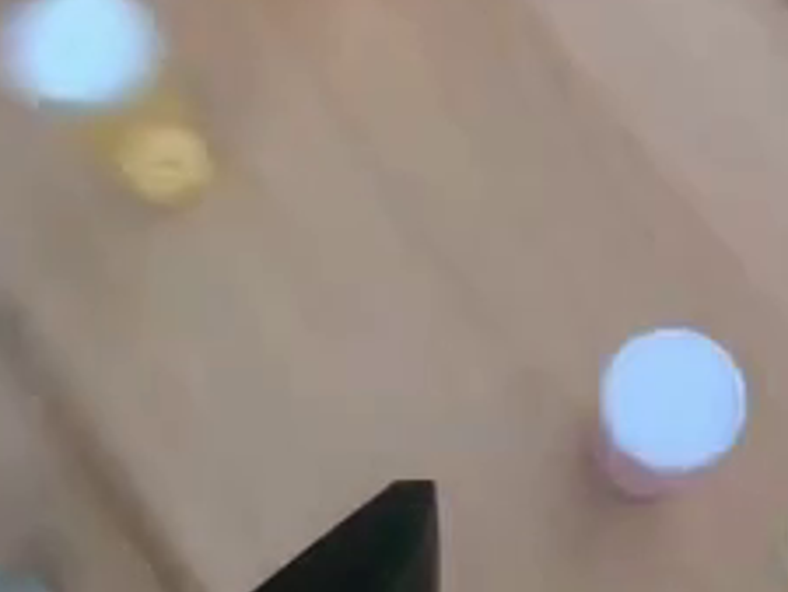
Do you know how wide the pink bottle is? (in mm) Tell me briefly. To grasp the pink bottle, the gripper must open about 27 mm.
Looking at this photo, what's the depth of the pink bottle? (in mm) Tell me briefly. In this image, the depth of the pink bottle is roughly 208 mm.
